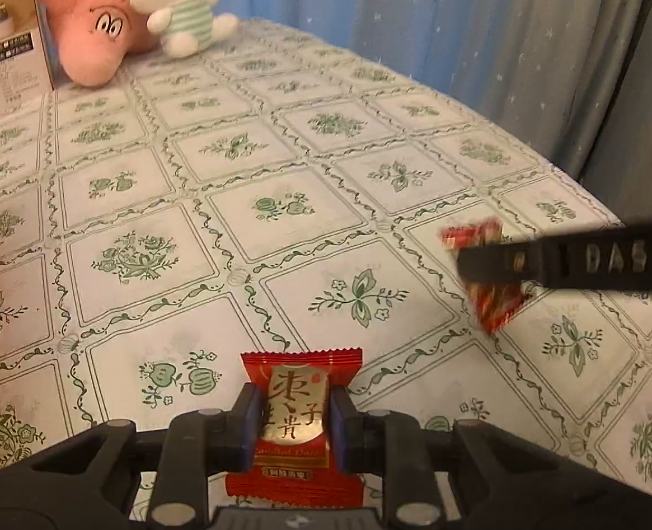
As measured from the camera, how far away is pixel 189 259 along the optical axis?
0.232 m

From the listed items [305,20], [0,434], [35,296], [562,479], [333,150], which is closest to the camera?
[562,479]

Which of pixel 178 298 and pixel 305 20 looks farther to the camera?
pixel 305 20

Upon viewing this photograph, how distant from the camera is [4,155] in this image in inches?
11.99

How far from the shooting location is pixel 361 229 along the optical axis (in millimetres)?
263

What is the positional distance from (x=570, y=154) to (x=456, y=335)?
3.864ft

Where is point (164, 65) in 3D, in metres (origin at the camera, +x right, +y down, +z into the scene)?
(-0.199, -0.257, 0.459)

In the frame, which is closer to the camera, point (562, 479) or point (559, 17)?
point (562, 479)

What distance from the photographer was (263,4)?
69.5 centimetres

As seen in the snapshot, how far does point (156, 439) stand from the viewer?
88mm

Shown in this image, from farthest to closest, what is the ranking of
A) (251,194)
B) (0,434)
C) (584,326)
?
(251,194) → (584,326) → (0,434)

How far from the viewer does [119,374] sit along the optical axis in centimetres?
17.6

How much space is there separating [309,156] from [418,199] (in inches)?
3.57

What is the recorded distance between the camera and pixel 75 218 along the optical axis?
9.84 inches

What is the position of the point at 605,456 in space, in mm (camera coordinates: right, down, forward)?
(147, 95, 163)

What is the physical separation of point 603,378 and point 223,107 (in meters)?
0.374

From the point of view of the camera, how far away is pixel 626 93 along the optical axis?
2.854 ft

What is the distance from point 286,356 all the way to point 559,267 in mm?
106

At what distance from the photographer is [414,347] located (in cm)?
20.3

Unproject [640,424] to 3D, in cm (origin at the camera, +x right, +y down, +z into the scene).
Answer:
(18.3, 8.6, 17.5)

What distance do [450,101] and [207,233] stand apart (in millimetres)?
326

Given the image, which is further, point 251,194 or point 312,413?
point 251,194

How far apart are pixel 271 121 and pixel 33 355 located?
0.271 meters
